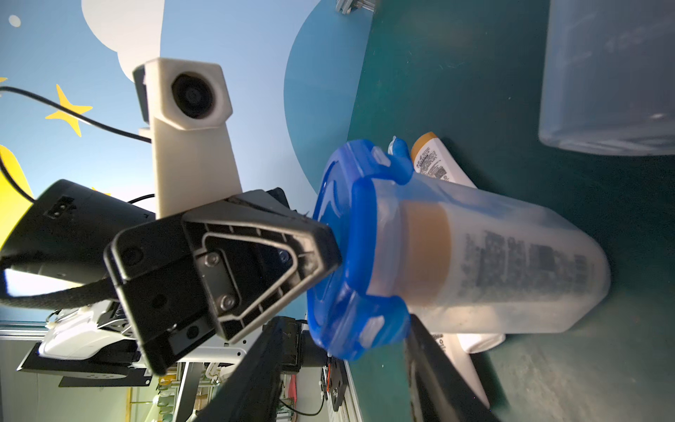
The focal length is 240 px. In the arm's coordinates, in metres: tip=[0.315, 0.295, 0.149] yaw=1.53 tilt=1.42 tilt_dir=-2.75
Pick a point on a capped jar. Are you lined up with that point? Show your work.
Capped jar: at (475, 318)
Going straight down, the gripper lands at: (339, 332)
Error right in the image ≈ 0.012 m
Error up in the image ≈ 0.008 m
Image right, in the arm's axes = (cos(yaw), sin(yaw)) = (cos(1.53), sin(1.53)) = (0.041, 0.999)
Image up, in the arm's axes = (-sin(yaw), cos(yaw)) = (-0.999, 0.041)
Move = error right × image right + error up × image up = 0.012 × (0.041, 0.999) + 0.008 × (-0.999, 0.041) = (-0.008, 0.012) m
Target = tip + move = (0.315, 0.295) + (-0.008, 0.012) = (0.307, 0.307) m
Distance to move = √((-0.008)² + 0.012²) = 0.014 m
Lined up (within 0.02 m)? 0.014 < 0.02, so yes
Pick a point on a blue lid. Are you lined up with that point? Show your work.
Blue lid: at (365, 227)
Going straight down, the gripper lands at: (339, 332)
Error right in the image ≈ 0.037 m
Error up in the image ≈ 0.025 m
Image right, in the arm's axes = (cos(yaw), sin(yaw)) = (cos(1.53), sin(1.53)) = (0.041, 0.999)
Image up, in the arm's axes = (-sin(yaw), cos(yaw)) = (-0.999, 0.041)
Move = error right × image right + error up × image up = 0.037 × (0.041, 0.999) + 0.025 × (-0.999, 0.041) = (-0.023, 0.038) m
Target = tip + move = (0.315, 0.295) + (-0.023, 0.038) = (0.292, 0.333) m
Distance to move = √((-0.023)² + 0.038²) = 0.044 m
Lined up (within 0.02 m)? 0.044 ≥ 0.02, so no
